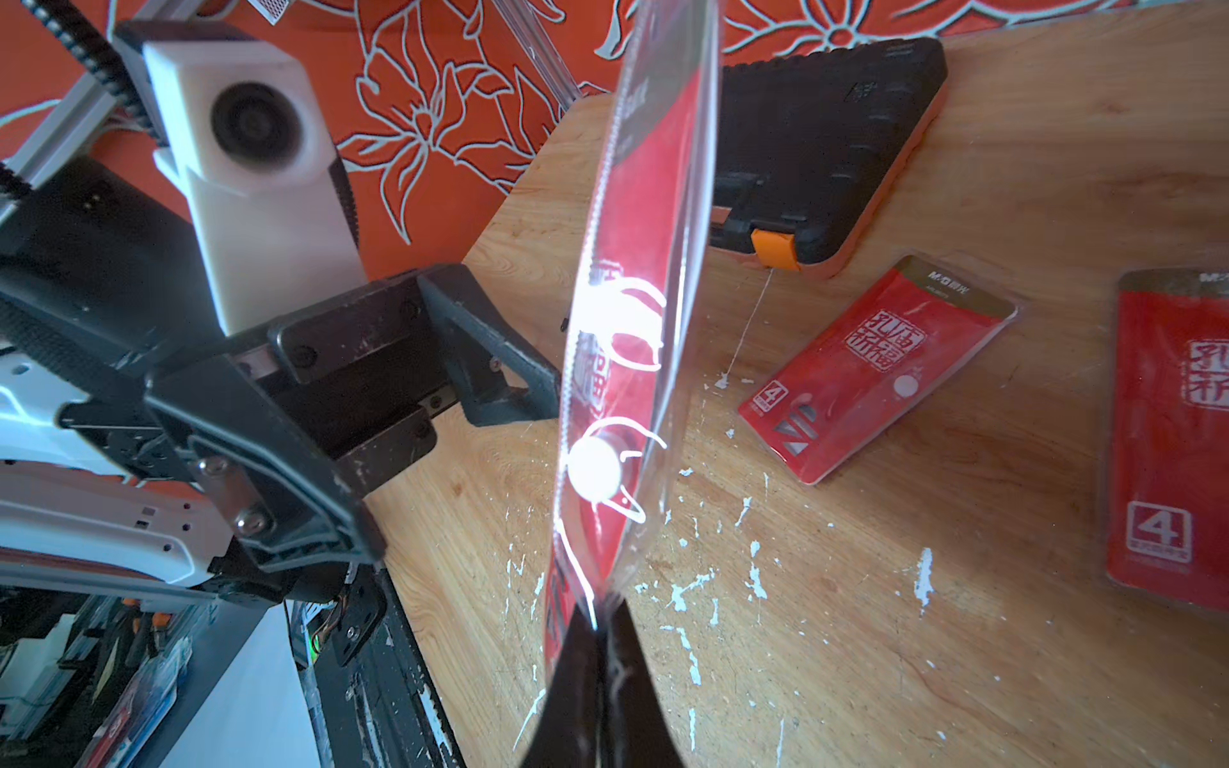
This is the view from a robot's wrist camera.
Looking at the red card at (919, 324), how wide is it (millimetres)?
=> 75 mm
